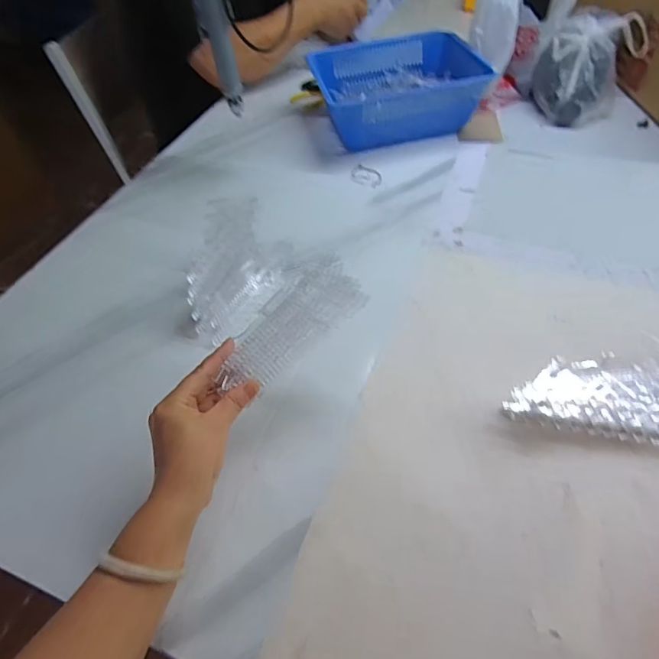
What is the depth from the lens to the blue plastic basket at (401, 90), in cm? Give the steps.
Opposite edges: (324, 102), (494, 71)
True size across the line of sight ≈ 32.5 cm
Apparent size = √((494 - 324)² + (102 - 71)²) = 173 px
Focal length ≈ 460 px
Distance from the camera = focal length × true size / apparent size = 460 × 32.5 / 173 = 86.4 cm
